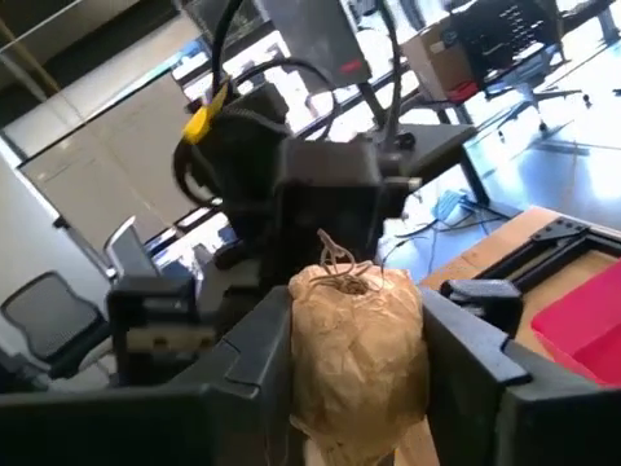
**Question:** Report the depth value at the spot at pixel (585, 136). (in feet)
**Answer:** 9ft

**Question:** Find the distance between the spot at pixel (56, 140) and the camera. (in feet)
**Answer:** 10ft

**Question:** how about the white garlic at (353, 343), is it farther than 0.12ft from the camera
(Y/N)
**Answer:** Y

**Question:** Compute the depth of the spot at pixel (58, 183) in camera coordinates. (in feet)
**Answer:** 10ft

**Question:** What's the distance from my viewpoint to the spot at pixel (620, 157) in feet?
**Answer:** 8ft

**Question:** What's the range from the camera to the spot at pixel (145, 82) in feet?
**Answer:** 10ft

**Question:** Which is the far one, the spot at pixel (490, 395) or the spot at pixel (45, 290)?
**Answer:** the spot at pixel (45, 290)

